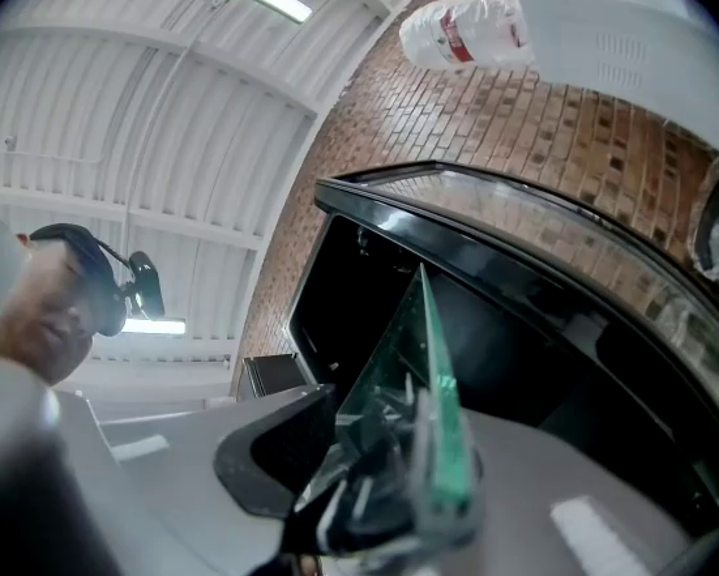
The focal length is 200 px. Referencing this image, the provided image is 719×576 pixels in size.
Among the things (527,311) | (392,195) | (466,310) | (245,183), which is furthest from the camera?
(245,183)

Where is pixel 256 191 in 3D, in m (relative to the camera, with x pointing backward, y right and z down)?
(-1.791, -1.063, -1.012)

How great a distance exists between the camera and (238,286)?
2.187 meters

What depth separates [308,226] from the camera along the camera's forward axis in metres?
1.250

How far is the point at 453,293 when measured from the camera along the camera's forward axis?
1.668 ft

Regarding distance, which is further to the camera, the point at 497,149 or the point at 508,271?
the point at 497,149

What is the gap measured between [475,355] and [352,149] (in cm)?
121.4

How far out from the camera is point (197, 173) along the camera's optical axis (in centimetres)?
135.0

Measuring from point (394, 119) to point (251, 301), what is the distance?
77.63 inches

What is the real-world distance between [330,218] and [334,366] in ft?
1.092

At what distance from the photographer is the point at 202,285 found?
1897mm

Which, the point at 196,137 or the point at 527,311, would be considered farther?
the point at 196,137

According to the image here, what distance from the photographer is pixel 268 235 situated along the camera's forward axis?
175.3cm

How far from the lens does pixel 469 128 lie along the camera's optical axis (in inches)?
22.98

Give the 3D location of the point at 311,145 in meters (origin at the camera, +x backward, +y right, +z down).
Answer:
(-1.468, -0.408, -1.232)

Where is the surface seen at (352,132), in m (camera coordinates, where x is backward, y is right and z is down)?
(-1.077, -0.036, -0.995)

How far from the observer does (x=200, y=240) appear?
166.8cm

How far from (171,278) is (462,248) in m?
2.570

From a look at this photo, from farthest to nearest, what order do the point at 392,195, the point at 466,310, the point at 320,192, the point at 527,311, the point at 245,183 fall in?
the point at 245,183 → the point at 466,310 → the point at 320,192 → the point at 392,195 → the point at 527,311

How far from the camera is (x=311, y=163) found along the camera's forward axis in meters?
1.388

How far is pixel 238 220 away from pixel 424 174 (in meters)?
2.050

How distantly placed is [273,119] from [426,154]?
5.700 ft
